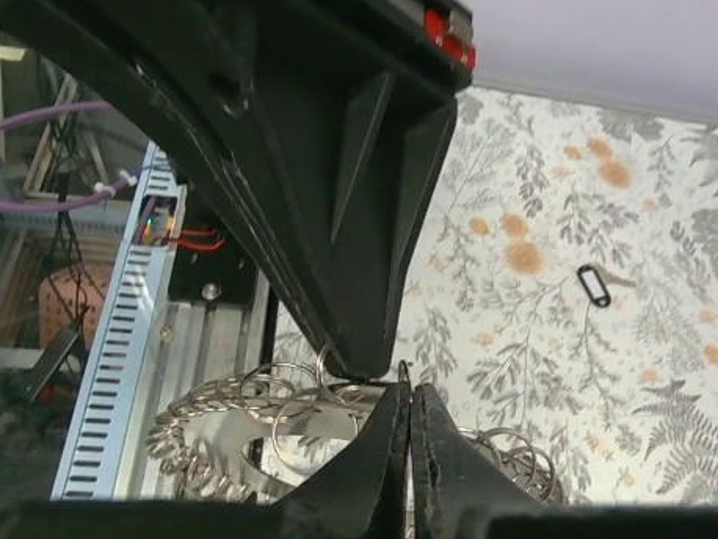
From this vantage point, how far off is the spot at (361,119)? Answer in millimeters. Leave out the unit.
162
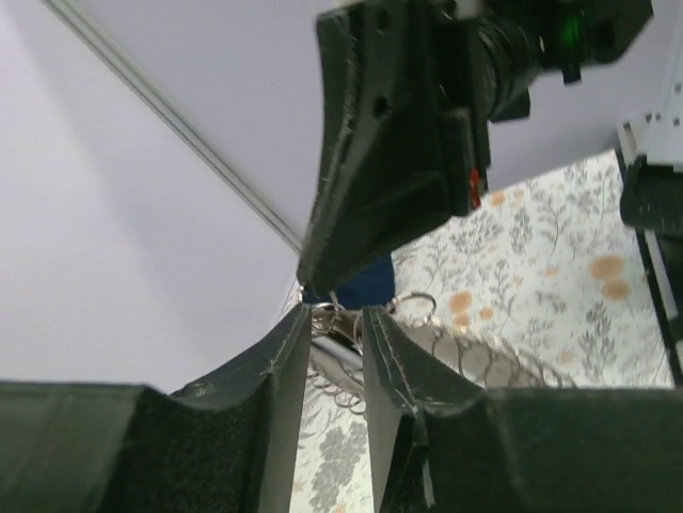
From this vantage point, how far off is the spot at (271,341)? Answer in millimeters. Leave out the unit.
105
